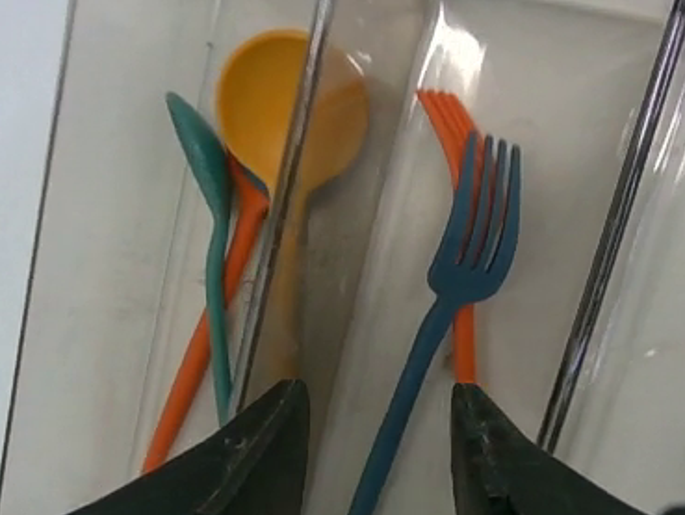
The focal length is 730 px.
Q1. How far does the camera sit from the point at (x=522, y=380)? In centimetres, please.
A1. approx. 21.5cm

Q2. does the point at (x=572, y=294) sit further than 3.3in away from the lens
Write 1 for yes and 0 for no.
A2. 1

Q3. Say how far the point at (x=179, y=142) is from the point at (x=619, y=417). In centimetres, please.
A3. approx. 17.4cm

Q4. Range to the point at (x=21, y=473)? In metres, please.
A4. approx. 0.245m

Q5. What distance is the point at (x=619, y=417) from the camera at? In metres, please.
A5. approx. 0.202m

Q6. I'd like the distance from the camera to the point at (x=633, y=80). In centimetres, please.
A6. approx. 19.8cm

